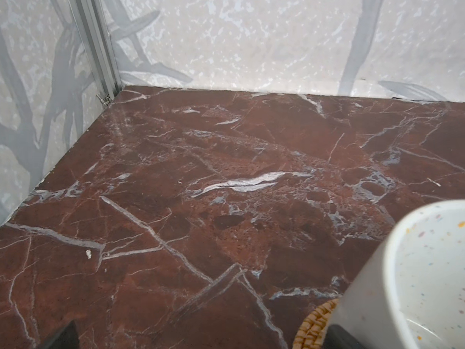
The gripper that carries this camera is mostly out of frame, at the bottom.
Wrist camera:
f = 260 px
left or right to line up w/ the white cup at 452,303?
Right
What forward advance puts the fingertips level with the white cup at 452,303? Report lengths in cm. Round it.
~3 cm
